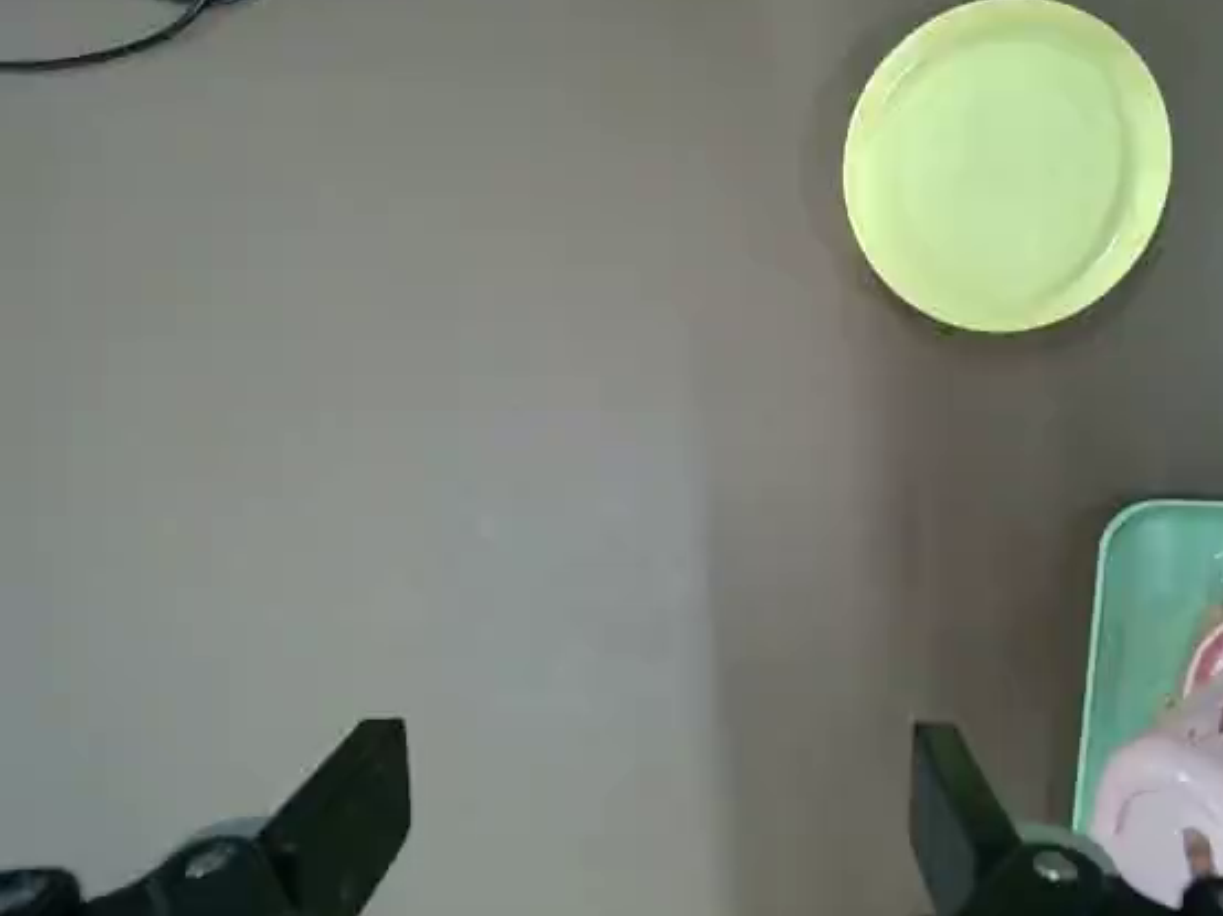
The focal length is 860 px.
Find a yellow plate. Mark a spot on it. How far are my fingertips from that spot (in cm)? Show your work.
Where the fingertips would meet: pixel (664, 736), depth ≈ 15.6 cm
Yellow plate: pixel (1007, 146), depth ≈ 50.0 cm
Forward = object depth − fingertip depth = 50.0 − 15.6 = 34.4 cm
Right of the fingertips ≈ 18.3 cm
Down from the fingertips ≈ -23.3 cm
Straight-line distance = √(forward² + right² + down²) = √(34.4² + 18.3² + (-23.3)²) = 45.4 cm
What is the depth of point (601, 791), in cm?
57.9
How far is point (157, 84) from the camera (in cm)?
52.8
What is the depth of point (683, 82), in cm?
51.0
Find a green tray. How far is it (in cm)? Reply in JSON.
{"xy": [1175, 557], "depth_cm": 52.9}
